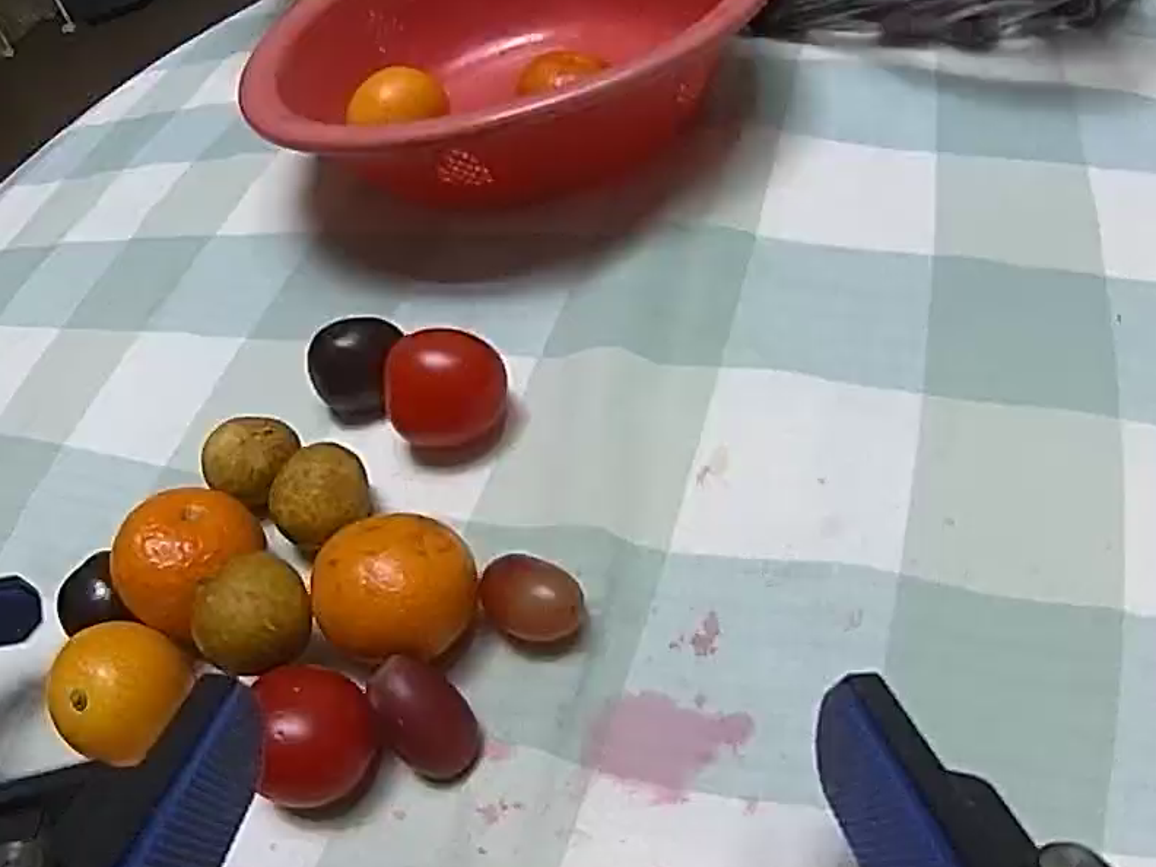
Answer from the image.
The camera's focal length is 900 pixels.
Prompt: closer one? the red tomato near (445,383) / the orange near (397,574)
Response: the orange

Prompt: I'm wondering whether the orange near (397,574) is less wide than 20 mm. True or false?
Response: false

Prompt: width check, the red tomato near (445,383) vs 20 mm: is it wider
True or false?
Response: true

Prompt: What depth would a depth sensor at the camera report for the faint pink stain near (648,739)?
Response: 177 mm

